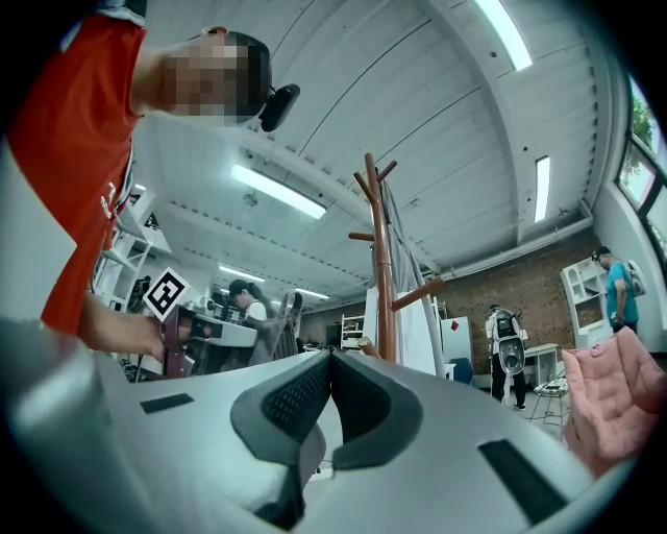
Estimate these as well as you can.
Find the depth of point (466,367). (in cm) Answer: 163.6cm.
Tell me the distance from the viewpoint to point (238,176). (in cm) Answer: 141.8cm, roughly.
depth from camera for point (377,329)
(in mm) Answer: The depth is 283mm.
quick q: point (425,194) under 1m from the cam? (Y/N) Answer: N
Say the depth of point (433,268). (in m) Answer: The depth is 3.300m.
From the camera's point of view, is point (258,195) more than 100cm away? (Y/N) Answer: Y
